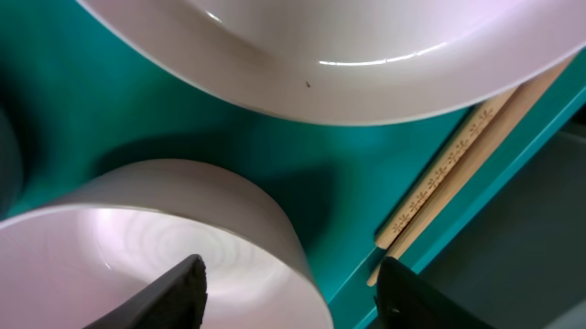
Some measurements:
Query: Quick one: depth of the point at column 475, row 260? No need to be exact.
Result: From where the picture was taken, the point at column 475, row 260 is about 12 centimetres away.
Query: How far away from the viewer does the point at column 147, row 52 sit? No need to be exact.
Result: The depth of the point at column 147, row 52 is 8 centimetres.
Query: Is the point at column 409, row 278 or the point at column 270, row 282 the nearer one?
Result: Between the point at column 270, row 282 and the point at column 409, row 278, the nearer to the camera turns out to be the point at column 409, row 278.
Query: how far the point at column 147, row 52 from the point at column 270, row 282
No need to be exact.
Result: The distance of the point at column 147, row 52 from the point at column 270, row 282 is about 11 centimetres.
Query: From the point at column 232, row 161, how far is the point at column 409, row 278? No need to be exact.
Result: The point at column 232, row 161 and the point at column 409, row 278 are 8 centimetres apart.
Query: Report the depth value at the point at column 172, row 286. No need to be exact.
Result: The distance from the camera to the point at column 172, row 286 is 7 centimetres.
